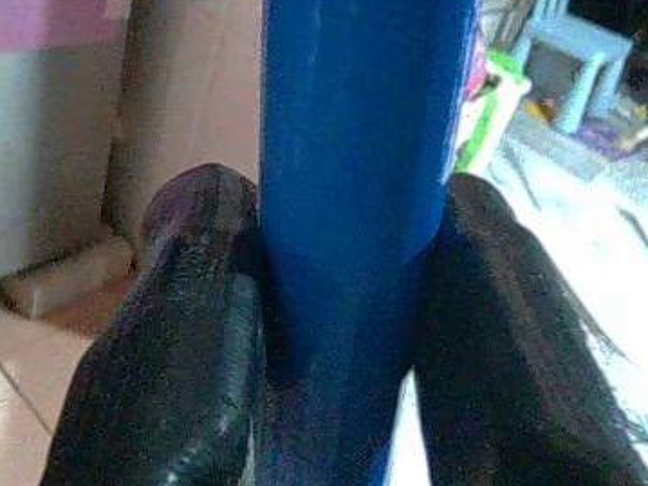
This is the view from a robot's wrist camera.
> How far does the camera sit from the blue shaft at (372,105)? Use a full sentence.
Seen from the camera, the blue shaft at (372,105) lies at a depth of 6.6 centimeters.
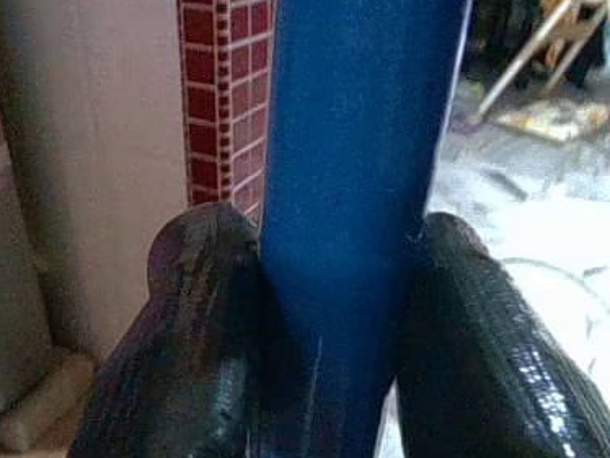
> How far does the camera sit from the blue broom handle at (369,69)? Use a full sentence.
Seen from the camera, the blue broom handle at (369,69) lies at a depth of 6.8 centimeters.
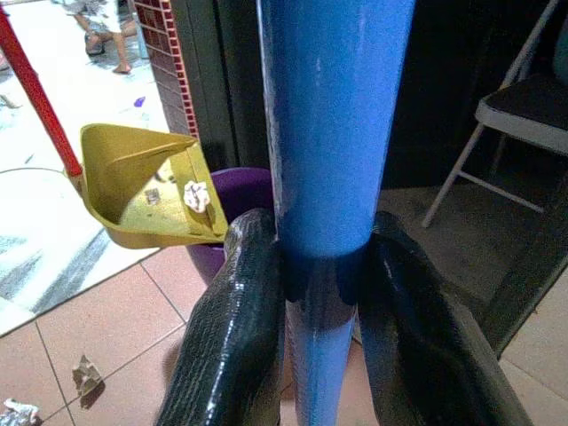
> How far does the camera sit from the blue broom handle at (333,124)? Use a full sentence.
Seen from the camera, the blue broom handle at (333,124) lies at a depth of 6.1 centimeters.
